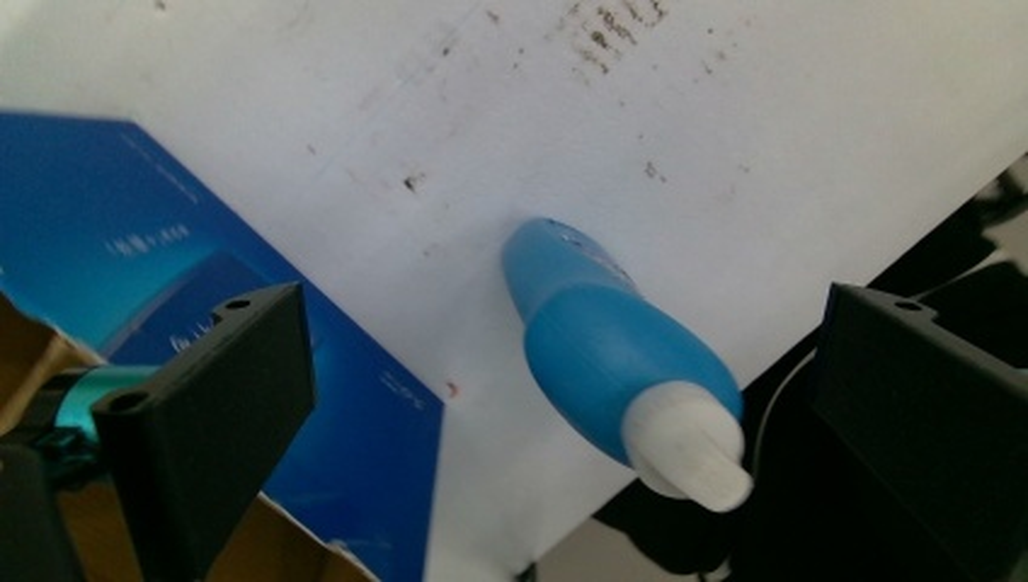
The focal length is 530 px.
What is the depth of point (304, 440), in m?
0.21
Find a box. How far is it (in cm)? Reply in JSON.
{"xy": [146, 275], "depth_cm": 20.2}
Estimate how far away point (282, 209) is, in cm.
30.9
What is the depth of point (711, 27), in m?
0.30
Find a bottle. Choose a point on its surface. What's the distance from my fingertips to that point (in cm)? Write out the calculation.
Where the fingertips would meet: at (559, 326), depth ≈ 11.4 cm
Bottle: at (614, 352), depth ≈ 16.8 cm
Ahead = object depth − fingertip depth = 16.8 − 11.4 = 5.4 cm
Right of the fingertips ≈ 2.2 cm
Down from the fingertips ≈ 1.2 cm
Total distance = √(ahead² + right² + down²) = √(5.4² + 2.2² + 1.2²) = 6.0 cm
